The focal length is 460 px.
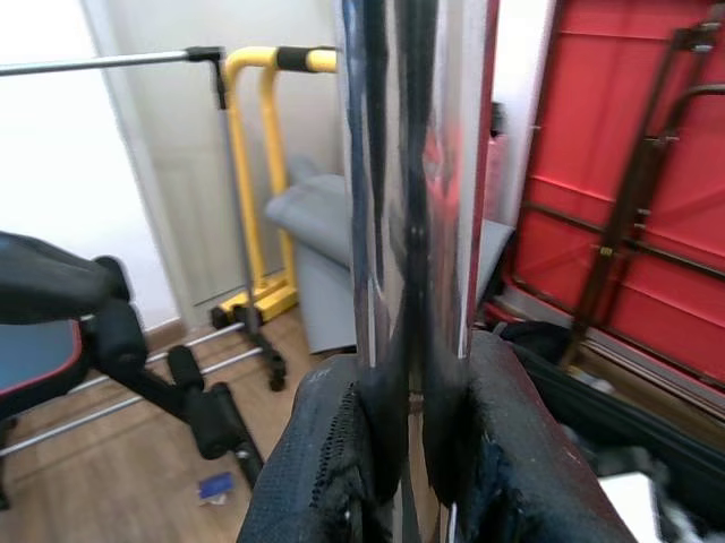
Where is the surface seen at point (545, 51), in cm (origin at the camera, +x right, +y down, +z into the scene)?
(35.8, -42.5, 90.8)

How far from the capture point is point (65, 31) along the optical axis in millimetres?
945

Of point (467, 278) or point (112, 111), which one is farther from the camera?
point (112, 111)

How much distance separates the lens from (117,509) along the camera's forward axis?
2.979 ft

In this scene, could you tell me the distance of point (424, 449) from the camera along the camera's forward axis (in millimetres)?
74

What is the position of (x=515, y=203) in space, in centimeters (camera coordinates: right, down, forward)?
(35.9, -15.0, 109.2)

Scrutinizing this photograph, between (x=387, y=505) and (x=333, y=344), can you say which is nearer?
(x=387, y=505)

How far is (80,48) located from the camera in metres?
0.975

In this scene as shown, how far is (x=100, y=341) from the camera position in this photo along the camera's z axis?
659 millimetres

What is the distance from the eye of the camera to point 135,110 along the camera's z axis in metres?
1.108

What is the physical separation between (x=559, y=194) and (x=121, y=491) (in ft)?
3.643

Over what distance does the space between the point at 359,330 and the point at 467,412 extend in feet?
0.070

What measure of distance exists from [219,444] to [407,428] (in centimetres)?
90.5

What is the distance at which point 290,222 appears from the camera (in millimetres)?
1180

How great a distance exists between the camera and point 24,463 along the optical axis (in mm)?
988

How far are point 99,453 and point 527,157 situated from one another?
3.765 ft

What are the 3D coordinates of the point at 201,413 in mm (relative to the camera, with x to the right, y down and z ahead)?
(-316, 286, 889)

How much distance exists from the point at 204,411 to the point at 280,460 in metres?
0.921

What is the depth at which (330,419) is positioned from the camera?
6.8 cm

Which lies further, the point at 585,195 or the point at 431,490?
the point at 585,195

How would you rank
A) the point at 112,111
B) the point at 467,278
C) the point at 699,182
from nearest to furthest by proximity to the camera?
the point at 467,278 < the point at 699,182 < the point at 112,111

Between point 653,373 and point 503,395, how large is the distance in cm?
114.4

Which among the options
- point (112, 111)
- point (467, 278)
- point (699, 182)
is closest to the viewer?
point (467, 278)
